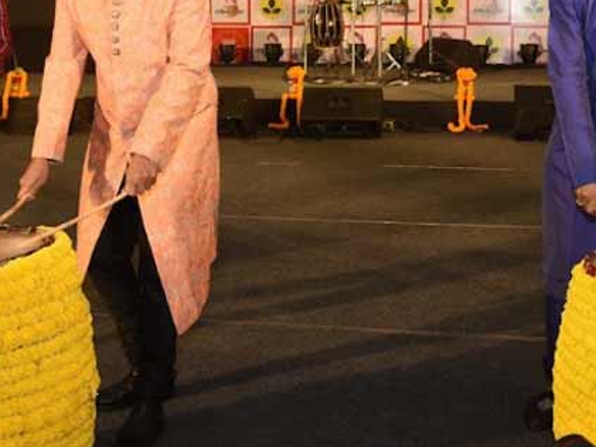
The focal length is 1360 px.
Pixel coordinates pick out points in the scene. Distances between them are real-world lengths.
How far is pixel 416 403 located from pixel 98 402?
34.2 inches

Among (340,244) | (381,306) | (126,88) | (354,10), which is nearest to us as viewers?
(126,88)

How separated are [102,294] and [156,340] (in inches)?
8.2

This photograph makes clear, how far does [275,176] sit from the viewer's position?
26.8 ft

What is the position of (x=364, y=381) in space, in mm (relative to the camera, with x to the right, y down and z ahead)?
(190, 455, 3973)

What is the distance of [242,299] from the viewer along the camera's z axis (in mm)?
4981

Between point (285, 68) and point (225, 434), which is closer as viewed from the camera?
point (225, 434)

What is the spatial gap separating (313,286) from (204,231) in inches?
71.2

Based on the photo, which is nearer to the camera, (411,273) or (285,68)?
(411,273)

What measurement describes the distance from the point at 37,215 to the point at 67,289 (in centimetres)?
394

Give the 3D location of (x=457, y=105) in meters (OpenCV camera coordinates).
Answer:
(1.21, -0.90, 10.50)

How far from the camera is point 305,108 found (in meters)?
9.93

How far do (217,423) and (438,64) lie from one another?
9.96 meters

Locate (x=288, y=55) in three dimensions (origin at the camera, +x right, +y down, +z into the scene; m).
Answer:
(-0.10, -1.75, 14.15)

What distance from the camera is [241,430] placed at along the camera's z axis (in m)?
3.52

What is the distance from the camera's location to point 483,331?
4.55m

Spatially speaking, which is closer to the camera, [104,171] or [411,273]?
[104,171]

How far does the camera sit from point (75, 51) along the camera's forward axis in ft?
11.3

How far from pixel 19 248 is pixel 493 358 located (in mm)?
1879

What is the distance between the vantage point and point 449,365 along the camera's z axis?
4136mm

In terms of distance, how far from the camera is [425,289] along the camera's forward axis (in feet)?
16.9

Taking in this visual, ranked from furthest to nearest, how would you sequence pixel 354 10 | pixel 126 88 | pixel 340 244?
pixel 354 10, pixel 340 244, pixel 126 88

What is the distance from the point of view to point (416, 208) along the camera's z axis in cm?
698
